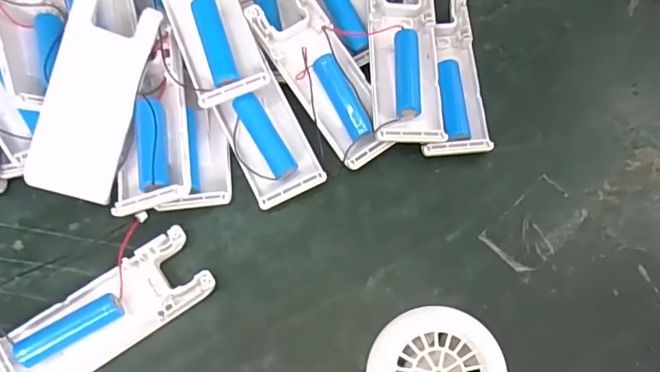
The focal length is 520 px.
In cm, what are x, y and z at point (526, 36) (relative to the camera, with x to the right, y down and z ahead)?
(12.6, -9.3, 33.2)

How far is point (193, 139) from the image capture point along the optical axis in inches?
12.06

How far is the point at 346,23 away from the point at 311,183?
0.334 ft

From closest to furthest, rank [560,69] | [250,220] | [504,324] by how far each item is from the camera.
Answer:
[504,324], [250,220], [560,69]

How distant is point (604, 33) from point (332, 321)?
247 mm

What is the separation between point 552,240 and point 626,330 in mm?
60

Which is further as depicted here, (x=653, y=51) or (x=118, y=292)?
(x=653, y=51)

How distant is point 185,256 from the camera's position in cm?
28.6

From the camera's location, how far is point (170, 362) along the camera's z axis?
10.35 inches

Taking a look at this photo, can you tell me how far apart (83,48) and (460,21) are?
0.210 m

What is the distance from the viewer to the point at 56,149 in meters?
0.274

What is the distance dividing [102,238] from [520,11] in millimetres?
287

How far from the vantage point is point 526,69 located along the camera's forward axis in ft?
1.060

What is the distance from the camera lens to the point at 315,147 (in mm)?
301

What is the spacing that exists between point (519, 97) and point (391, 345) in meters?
0.180

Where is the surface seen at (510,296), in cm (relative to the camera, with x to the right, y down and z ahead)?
(9.7, 5.9, 26.8)

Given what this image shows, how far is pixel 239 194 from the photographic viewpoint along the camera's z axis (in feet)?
0.971

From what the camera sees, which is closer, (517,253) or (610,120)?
(517,253)

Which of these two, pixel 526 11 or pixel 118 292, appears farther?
pixel 526 11

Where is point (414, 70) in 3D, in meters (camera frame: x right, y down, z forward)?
(0.049, -0.064, 0.298)

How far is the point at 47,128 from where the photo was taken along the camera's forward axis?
0.897ft

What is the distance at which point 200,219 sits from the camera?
292 millimetres

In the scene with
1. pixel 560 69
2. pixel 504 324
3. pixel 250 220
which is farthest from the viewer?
pixel 560 69
